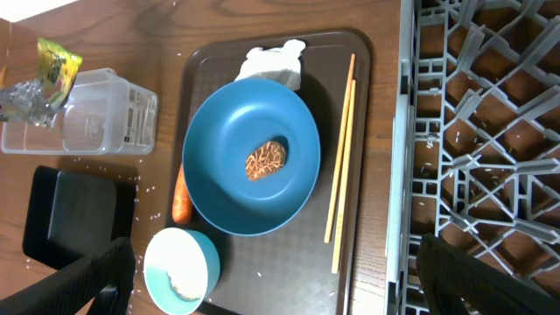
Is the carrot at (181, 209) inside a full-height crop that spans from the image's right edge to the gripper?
No.

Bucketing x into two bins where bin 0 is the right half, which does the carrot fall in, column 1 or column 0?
Column 1.

